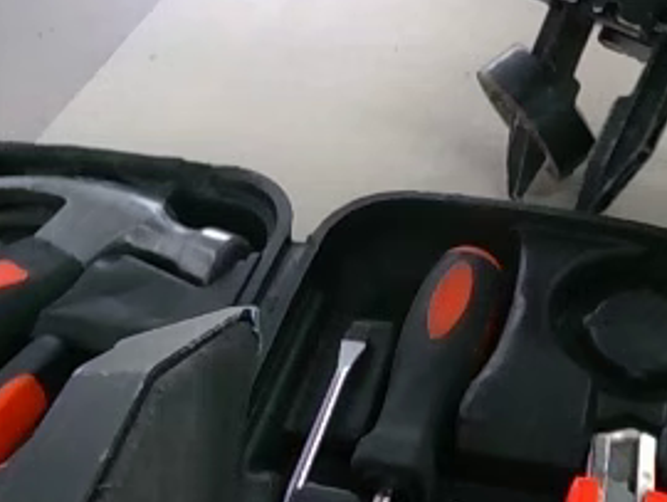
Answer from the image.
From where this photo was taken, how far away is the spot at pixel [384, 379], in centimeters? 28.2cm or so.
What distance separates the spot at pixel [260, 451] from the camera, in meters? Roughly 0.262m from the viewpoint.
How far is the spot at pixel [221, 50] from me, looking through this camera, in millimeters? Depth: 463mm.
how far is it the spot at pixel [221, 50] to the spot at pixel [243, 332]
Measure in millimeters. Best guess: 378mm.
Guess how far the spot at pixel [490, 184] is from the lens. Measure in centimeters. The depth is 36.7cm.
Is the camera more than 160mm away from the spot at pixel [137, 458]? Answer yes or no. no
